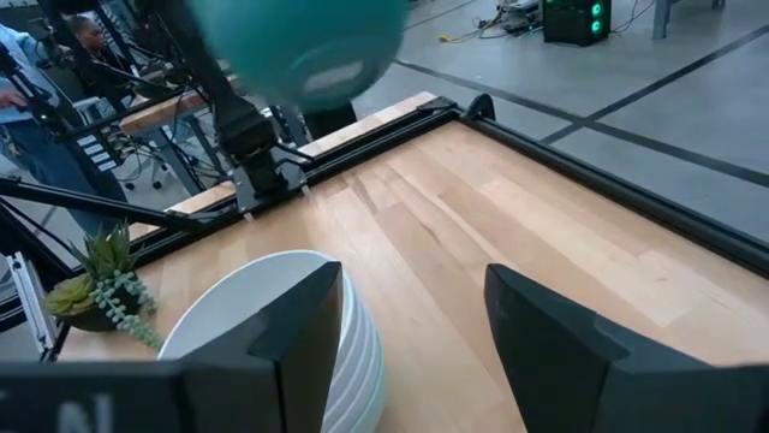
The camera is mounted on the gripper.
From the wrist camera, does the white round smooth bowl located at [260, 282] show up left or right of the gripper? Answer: Looks like left.
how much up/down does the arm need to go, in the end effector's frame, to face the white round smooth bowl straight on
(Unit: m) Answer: Around 0.105 m down, I think.
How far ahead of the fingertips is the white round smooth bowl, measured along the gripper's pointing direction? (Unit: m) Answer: Around 0.179 m forward.
